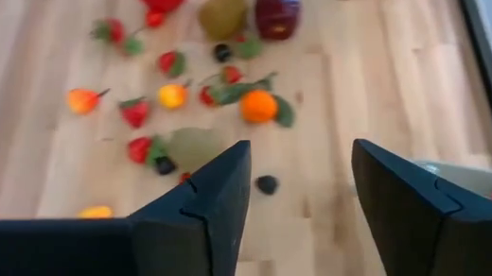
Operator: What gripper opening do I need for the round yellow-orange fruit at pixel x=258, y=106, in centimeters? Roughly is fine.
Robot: Just about 5 centimeters.
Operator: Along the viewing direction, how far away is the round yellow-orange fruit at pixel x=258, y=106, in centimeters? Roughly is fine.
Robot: The camera is 37 centimeters from the round yellow-orange fruit at pixel x=258, y=106.
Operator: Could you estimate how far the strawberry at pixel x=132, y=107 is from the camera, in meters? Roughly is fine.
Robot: It's 0.37 meters away.
